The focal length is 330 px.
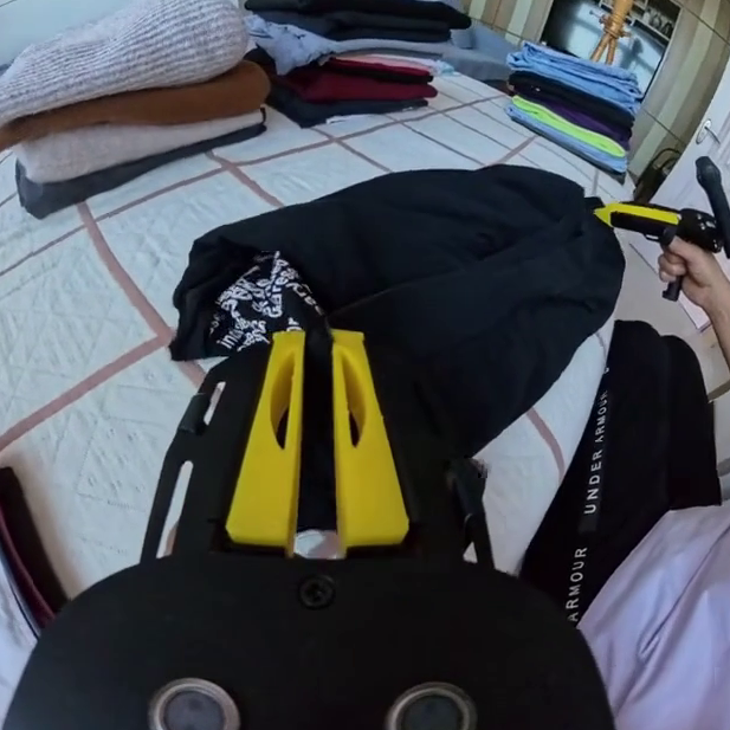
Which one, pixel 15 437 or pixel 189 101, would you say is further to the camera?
pixel 189 101

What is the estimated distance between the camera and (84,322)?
27.2 centimetres

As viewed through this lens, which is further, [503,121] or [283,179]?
[503,121]

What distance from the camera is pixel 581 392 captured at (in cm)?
39.8

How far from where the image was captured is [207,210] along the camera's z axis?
385mm

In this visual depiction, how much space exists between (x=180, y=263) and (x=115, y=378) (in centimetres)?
15.8

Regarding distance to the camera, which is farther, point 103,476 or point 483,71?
point 483,71

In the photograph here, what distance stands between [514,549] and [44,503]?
1.465ft

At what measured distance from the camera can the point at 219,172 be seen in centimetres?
42.8

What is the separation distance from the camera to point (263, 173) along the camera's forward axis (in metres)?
0.447

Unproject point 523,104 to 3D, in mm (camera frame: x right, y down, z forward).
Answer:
(604, -875, 886)

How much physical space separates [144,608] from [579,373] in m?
0.489

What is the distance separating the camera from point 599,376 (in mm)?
426

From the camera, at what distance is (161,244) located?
34.2 centimetres

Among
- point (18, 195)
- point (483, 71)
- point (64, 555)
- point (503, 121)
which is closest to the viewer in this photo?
point (64, 555)

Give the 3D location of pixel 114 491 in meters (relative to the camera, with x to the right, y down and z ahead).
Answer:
(-0.200, 0.110, 0.212)

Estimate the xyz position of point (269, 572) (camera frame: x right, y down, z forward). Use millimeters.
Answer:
(-15, 37, 51)

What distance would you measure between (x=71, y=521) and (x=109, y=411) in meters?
0.107

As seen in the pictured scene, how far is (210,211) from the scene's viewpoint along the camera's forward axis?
385 mm

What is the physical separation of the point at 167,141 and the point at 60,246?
9.09 inches

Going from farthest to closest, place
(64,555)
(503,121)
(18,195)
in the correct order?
(503,121) → (18,195) → (64,555)

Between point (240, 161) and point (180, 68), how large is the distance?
182 millimetres

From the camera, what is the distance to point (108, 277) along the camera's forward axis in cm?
30.3
